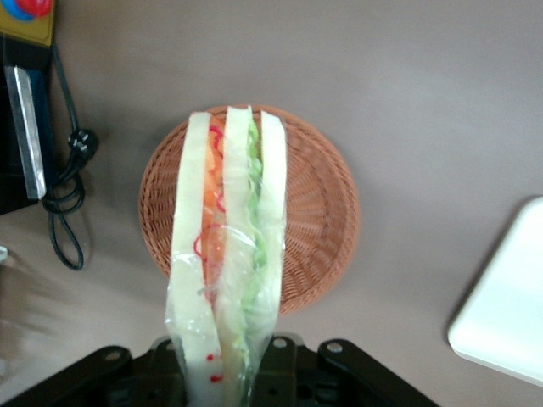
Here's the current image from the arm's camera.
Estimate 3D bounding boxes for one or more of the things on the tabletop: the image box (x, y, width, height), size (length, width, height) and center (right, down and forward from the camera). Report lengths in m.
- black power cord: [42, 43, 57, 227], [0.314, 0.081, 0.026], [-0.297, -0.058, 0.484] m

